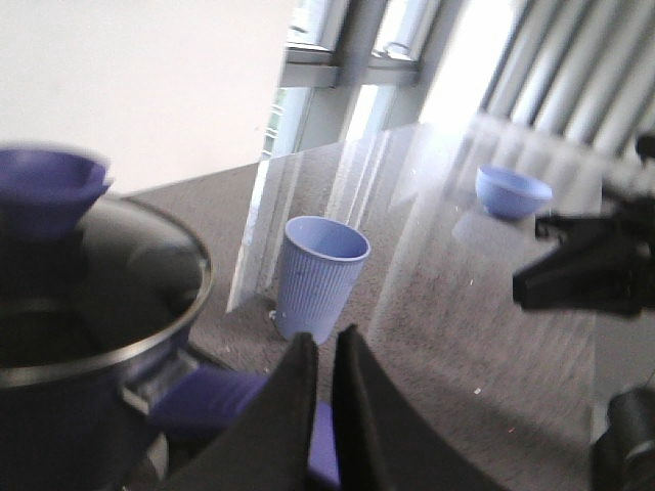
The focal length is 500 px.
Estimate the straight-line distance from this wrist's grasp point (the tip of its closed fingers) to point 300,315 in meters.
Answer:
0.36

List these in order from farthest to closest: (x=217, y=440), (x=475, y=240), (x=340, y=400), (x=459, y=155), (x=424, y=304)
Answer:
(x=459, y=155)
(x=475, y=240)
(x=424, y=304)
(x=340, y=400)
(x=217, y=440)

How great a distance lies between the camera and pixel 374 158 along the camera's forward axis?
3.700ft

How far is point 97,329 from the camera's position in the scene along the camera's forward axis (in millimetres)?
221

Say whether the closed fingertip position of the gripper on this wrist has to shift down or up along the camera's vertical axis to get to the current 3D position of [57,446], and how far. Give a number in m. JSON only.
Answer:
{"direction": "down", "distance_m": 0.062}

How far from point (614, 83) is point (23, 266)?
2.61 metres

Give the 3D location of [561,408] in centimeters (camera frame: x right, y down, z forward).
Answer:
(23.1, 18.2, 50.5)

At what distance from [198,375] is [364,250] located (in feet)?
0.85

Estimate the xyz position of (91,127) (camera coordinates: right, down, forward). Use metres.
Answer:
(-0.257, -0.106, 0.554)

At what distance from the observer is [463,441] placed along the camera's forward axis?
0.239 ft

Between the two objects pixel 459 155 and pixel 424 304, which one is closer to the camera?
pixel 424 304

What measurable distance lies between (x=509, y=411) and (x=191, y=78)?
53.9 cm

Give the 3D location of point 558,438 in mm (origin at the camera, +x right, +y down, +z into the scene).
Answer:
(210, 195, 466)

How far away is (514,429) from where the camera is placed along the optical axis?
1.514 ft

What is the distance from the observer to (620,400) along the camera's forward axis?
527mm

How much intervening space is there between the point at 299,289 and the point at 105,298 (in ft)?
0.77

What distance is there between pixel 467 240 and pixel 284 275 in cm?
45.9

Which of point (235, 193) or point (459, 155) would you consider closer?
point (235, 193)

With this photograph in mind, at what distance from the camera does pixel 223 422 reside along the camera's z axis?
0.07 m

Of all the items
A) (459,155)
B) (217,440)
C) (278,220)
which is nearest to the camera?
(217,440)

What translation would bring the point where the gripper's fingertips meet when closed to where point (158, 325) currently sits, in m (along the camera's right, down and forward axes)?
(-0.077, 0.013, 0.114)

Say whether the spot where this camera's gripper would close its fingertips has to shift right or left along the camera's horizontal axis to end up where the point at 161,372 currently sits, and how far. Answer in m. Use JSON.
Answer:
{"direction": "left", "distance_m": 0.076}

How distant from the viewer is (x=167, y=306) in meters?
0.24

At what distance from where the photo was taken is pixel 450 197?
1019 millimetres

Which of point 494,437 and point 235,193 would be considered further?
point 235,193

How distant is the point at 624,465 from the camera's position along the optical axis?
0.45 metres

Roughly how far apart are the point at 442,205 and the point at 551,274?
0.65m
